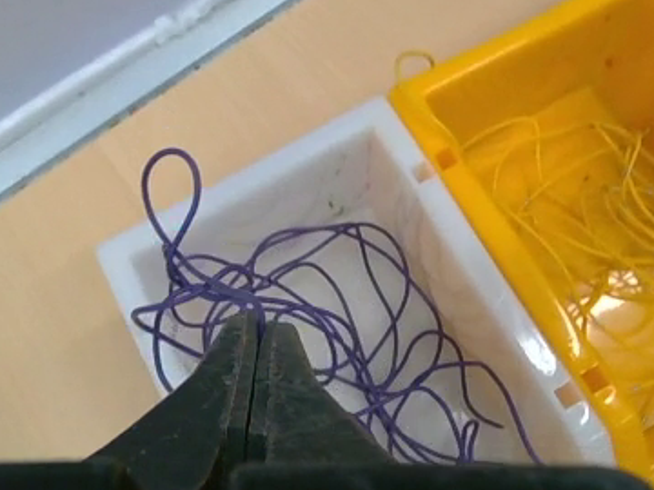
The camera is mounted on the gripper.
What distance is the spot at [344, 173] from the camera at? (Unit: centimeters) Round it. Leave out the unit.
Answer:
28
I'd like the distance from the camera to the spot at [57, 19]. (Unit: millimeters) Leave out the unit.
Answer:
323
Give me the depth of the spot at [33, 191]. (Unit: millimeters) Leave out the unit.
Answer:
339
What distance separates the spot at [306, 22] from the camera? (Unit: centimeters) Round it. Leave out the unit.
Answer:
36
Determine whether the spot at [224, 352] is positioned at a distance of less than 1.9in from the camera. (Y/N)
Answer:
N
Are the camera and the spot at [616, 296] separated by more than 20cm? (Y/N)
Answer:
Y
